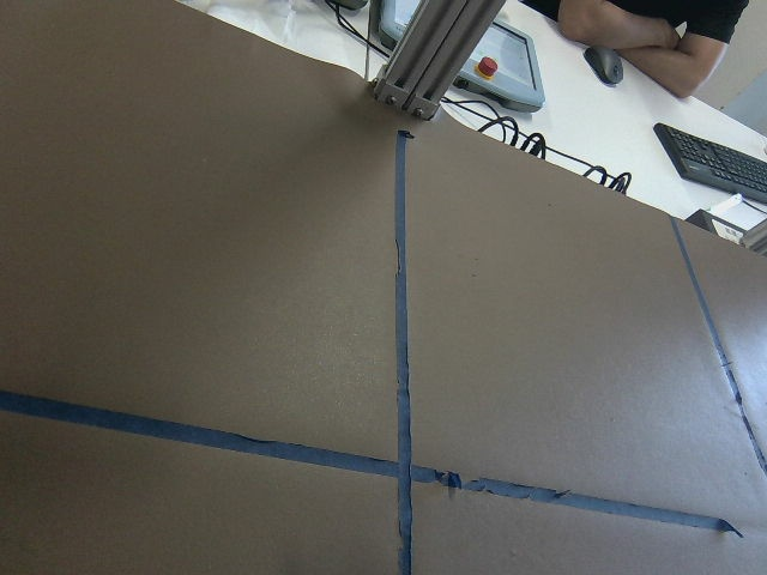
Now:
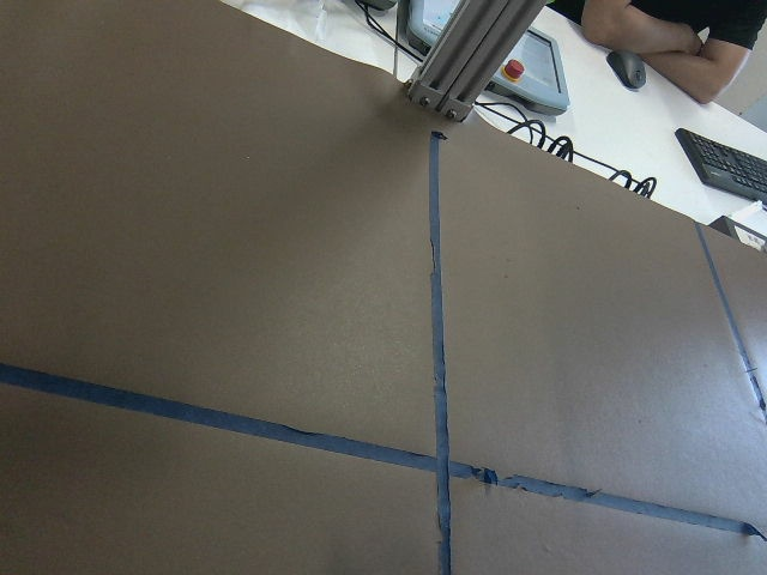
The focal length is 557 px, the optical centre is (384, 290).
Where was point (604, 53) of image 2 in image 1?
[581, 49]
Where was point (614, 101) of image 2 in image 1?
[590, 96]
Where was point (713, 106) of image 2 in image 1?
[692, 100]
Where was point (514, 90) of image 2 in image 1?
[488, 88]
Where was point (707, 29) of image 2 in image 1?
[685, 23]
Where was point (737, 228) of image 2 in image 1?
[715, 221]
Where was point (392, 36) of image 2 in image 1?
[364, 35]
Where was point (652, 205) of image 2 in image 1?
[627, 200]
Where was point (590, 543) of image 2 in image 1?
[558, 545]
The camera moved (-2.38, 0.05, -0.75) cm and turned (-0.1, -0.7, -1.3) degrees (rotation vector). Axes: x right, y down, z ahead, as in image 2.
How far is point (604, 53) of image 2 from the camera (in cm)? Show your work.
Match in image 1: (581, 49)
Lens distortion: small
Corrected for the turn = (581, 49) rotated by (0.1, 0.7, 1.3) degrees = (594, 51)
Shift in x = 594 - 604 = -10 px
Pixels from centre = 594 - 384 = 210 px
Depth = (focal length * move right - pixels from centre * move ahead) / shift = (557 * (-2.38) - 210 * (-0.75)) / (-10) = (-1325.66 - (-157.5)) / (-10) = -1168.16 / (-10) = 116.8 cm
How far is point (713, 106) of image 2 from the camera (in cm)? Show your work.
Match in image 1: (692, 100)
Lens distortion: small
Corrected for the turn = (692, 100) rotated by (0.1, 0.7, 1.3) degrees = (705, 105)
Shift in x = 705 - 713 = -8 px, too small to triangulate
Estimated depth ~ 133.5 cm
